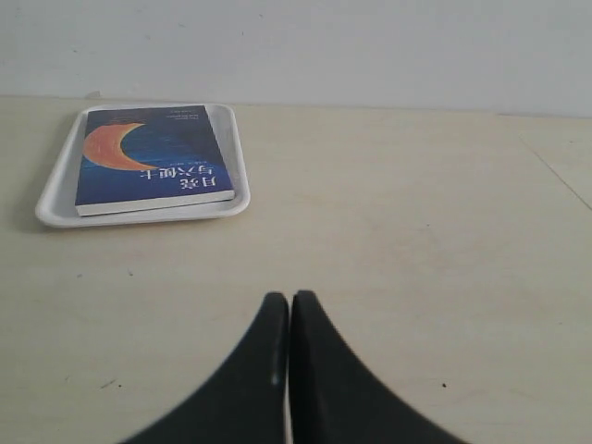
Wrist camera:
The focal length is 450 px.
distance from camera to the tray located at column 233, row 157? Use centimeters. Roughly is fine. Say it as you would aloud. fifty-four centimetres
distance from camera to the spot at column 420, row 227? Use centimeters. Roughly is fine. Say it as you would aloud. forty-six centimetres
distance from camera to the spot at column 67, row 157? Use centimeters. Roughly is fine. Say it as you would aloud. fifty-one centimetres
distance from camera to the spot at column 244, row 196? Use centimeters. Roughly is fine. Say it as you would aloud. forty-six centimetres
